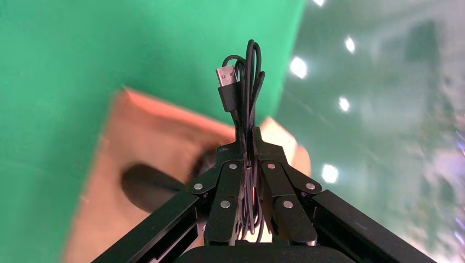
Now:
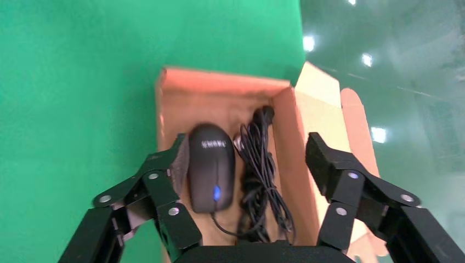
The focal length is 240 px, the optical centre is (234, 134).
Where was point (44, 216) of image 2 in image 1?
out of view
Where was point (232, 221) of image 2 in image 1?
hidden
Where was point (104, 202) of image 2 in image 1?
on the gripper
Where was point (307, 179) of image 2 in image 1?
hidden
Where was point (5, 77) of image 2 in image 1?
out of view
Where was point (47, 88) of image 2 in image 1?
out of view
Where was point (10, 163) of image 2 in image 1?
out of view
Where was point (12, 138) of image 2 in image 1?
out of view
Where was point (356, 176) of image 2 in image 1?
on the gripper
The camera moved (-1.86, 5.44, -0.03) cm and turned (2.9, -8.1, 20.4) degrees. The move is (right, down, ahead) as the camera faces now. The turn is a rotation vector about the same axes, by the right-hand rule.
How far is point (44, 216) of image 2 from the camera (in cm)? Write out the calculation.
Same point in image 1: out of view, so can't triangulate
Depth ~ 21.8 cm
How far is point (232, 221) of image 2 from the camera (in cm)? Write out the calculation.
Same point in image 1: hidden, so can't triangulate
Depth ~ 29.8 cm
